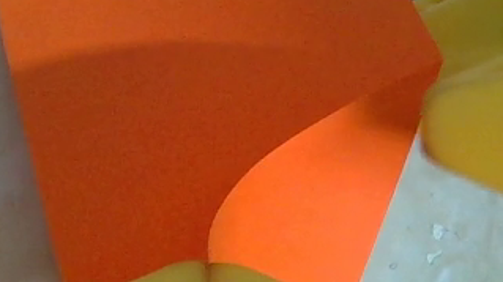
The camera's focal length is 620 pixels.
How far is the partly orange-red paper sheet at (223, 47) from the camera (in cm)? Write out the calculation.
Actual span: about 9.3 cm
Edge pixels: (18, 97), (411, 2)
Span in pixels = sqrt((411 - 18)^2 + (97 - 2)^2) = 404 px
Distance from the camera = focal length * actual span / span in pixels = 620 * 9.3 / 404 = 14.3 cm
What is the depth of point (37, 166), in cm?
13.8
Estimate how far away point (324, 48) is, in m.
0.14
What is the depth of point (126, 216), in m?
0.13
